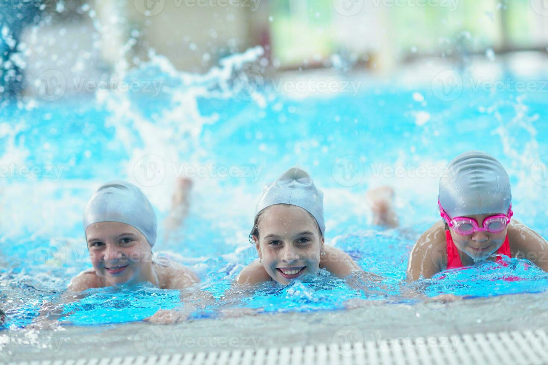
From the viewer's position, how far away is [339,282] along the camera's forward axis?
3.50 m

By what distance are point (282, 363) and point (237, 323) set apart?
498 mm

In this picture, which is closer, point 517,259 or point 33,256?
point 517,259

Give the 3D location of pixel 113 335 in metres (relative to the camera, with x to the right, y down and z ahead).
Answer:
(-0.75, 0.71, 2.72)

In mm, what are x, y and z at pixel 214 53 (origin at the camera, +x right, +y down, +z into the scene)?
(-1732, -3751, 16953)

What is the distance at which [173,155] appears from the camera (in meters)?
8.32

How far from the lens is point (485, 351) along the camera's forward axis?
90.0 inches

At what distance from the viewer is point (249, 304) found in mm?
3240

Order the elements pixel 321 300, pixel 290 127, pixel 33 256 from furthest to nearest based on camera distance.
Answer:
pixel 290 127, pixel 33 256, pixel 321 300

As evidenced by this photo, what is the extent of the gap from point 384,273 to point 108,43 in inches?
554

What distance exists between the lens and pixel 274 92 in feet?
39.8

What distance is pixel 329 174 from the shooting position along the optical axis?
7.91 m

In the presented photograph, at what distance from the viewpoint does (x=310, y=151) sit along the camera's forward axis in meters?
8.84

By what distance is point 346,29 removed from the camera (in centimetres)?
1862

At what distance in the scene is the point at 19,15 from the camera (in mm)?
13109

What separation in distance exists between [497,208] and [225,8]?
613 inches

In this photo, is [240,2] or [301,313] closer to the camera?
[301,313]

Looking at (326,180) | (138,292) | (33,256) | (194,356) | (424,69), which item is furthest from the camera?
(424,69)

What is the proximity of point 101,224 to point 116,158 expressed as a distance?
571 centimetres

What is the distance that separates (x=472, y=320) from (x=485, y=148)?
19.4ft

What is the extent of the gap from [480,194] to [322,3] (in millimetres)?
17074

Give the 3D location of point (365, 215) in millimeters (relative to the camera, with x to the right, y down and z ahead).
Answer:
(929, 330, 5914)

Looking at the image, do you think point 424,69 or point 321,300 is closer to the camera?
point 321,300
